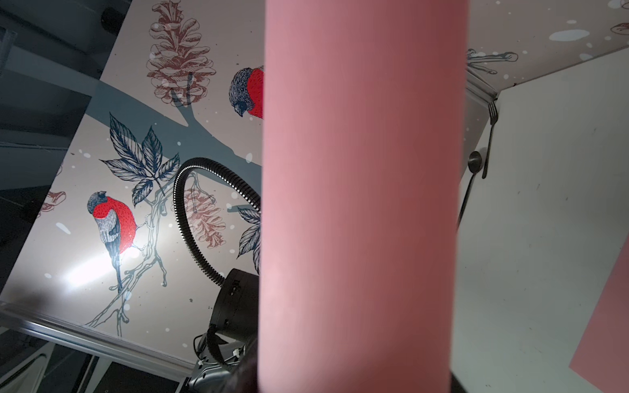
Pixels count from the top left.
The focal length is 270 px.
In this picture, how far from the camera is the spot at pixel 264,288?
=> It's 2.8 inches away.
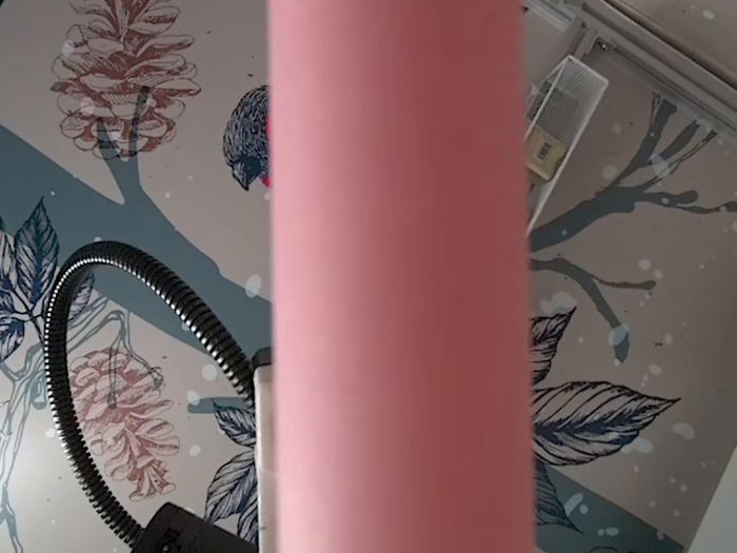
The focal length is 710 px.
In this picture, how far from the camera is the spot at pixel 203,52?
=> It's 32.7 inches away.
